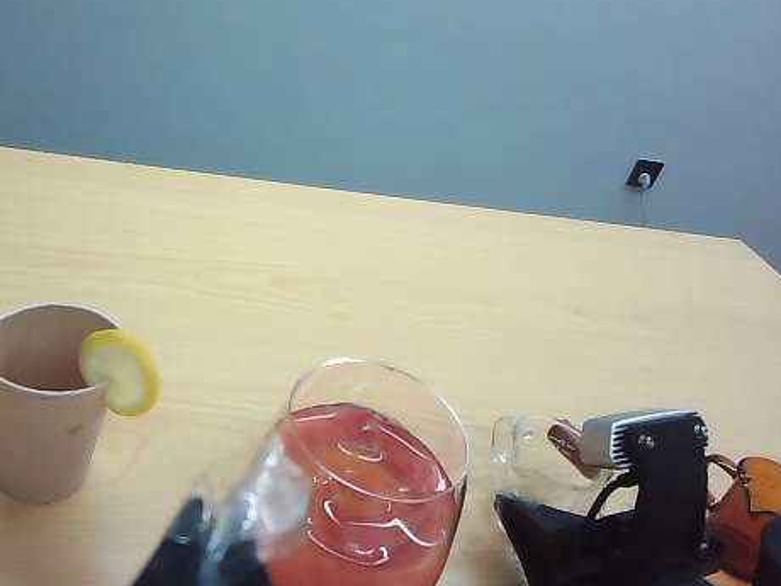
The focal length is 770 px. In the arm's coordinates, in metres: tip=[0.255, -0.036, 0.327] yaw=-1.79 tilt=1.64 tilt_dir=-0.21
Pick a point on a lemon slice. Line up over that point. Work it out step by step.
Lemon slice: at (114, 359)
Spot straight below the gripper: below the image
Offset right in the image: about -0.053 m
Offset up in the image: about 0.257 m
Image right, in the arm's axes = (cos(yaw), sin(yaw)) = (cos(-1.79), sin(-1.79)) = (-0.217, -0.976)
Image up, in the arm's axes = (-sin(yaw), cos(yaw)) = (0.976, -0.217)
Move = offset right * image right + offset up * image up = -0.053 * (-0.217, -0.976) + 0.257 * (0.976, -0.217) = (0.262, -0.004) m
Goal = tip + move = (0.255, -0.036) + (0.262, -0.004) = (0.517, -0.040) m
Distance to move = sqrt(0.262^2 + (-0.004)^2) = 0.262 m
Lined up to begin with (within 0.02 m)? 0.262 >= 0.02, so no
